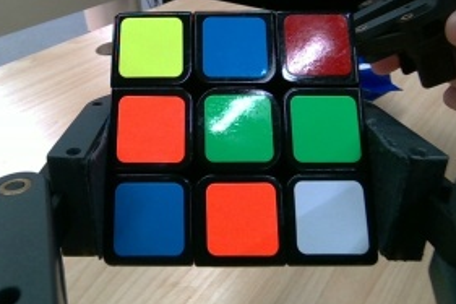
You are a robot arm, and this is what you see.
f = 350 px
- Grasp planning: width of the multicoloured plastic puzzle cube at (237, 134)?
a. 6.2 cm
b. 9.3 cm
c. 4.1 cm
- a. 6.2 cm
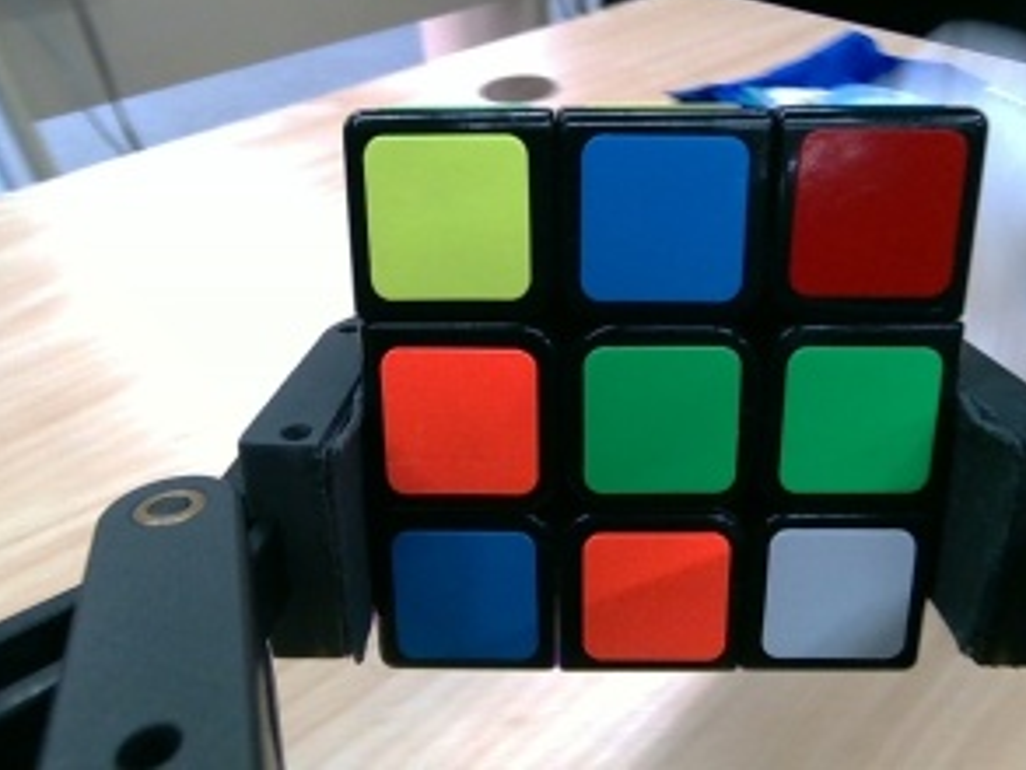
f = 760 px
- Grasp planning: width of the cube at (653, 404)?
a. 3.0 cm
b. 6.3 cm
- b. 6.3 cm
